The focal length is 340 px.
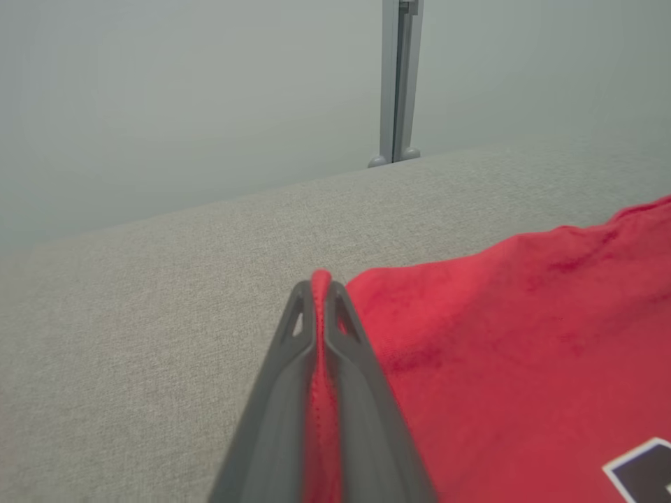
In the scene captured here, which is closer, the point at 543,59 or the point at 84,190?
the point at 84,190

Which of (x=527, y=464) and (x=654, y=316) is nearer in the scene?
(x=527, y=464)

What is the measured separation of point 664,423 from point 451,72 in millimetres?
639

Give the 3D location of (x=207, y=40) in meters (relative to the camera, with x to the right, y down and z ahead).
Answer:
(-0.180, -0.300, 0.473)

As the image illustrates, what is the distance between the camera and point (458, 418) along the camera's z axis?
0.485 ft

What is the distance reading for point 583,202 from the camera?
0.284 m

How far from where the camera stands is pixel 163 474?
149 mm

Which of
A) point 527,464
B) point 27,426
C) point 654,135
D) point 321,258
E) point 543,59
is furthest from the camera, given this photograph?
point 543,59

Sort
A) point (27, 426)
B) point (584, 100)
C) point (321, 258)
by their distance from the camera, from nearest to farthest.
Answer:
1. point (27, 426)
2. point (321, 258)
3. point (584, 100)

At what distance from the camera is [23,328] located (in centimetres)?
22.3

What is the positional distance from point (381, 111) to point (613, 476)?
607 mm

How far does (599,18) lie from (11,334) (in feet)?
3.174

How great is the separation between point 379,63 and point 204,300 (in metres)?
0.522

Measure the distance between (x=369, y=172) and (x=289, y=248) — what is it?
16.2 centimetres

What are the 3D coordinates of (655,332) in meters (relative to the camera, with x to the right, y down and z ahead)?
(0.160, 0.041, 0.172)

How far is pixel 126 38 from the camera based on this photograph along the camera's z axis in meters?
0.438

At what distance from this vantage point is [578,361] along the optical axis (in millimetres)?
165

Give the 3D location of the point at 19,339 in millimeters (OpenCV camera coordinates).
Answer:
(-207, 58, 216)

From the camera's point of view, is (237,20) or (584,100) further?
(584,100)

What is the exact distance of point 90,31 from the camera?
418 mm

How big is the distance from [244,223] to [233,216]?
0.024m

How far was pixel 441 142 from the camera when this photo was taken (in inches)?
28.49

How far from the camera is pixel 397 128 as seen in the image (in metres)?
0.675
